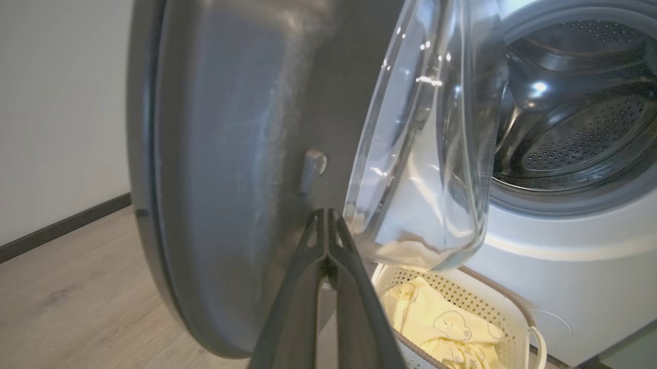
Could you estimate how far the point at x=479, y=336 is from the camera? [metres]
0.470 m
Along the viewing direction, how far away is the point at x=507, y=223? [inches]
18.5 in
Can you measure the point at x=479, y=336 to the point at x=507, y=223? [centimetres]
22.6 cm
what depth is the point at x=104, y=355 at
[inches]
18.6 in
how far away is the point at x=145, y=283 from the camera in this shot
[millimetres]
615 mm
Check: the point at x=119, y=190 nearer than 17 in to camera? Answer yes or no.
no
